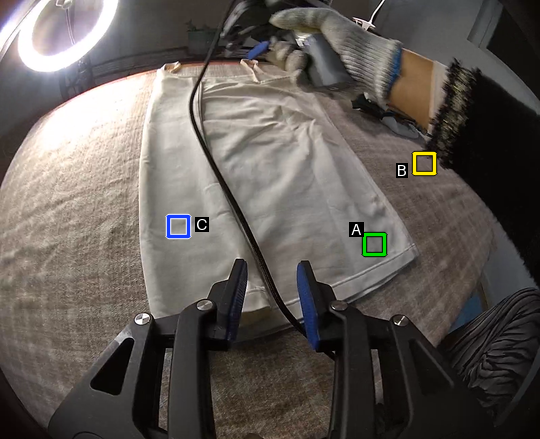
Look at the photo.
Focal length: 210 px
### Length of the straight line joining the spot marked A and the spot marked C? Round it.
19 centimeters

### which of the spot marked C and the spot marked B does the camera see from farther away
The spot marked B

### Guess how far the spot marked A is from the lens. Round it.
20 centimeters

